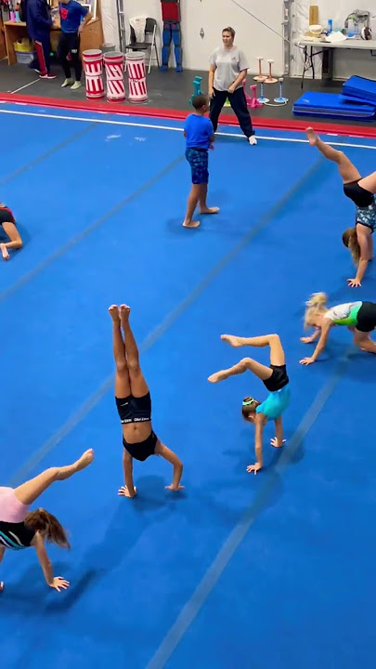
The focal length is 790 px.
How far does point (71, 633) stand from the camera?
5.02m

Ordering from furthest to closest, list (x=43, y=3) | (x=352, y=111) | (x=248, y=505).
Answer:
(x=43, y=3) > (x=352, y=111) > (x=248, y=505)

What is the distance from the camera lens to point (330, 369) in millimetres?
7074

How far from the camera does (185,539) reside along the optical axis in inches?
220

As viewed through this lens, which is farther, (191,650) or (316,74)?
(316,74)

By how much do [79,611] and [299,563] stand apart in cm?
149

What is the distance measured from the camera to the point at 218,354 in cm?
728

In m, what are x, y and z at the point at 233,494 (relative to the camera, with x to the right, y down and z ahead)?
(0.34, 1.19, 5.91)

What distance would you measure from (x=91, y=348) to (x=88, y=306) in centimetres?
78

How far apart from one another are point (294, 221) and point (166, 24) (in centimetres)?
637

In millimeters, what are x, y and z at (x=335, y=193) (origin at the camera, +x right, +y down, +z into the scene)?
(1834, -1747, 9852)

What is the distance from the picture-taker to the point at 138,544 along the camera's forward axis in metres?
5.57

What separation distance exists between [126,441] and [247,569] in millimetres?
1185

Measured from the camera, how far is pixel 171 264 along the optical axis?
28.7 feet

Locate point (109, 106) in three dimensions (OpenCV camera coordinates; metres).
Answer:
(-1.29, -3.73, 12.97)

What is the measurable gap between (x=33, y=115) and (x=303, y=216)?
5559 millimetres

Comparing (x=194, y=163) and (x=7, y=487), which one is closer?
(x=7, y=487)

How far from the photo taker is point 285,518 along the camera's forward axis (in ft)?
18.6

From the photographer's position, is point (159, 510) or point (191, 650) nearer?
point (191, 650)

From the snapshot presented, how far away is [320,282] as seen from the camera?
324 inches

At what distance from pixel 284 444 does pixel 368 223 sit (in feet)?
9.07

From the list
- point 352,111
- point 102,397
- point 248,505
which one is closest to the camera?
point 248,505

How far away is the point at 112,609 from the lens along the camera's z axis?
515 centimetres
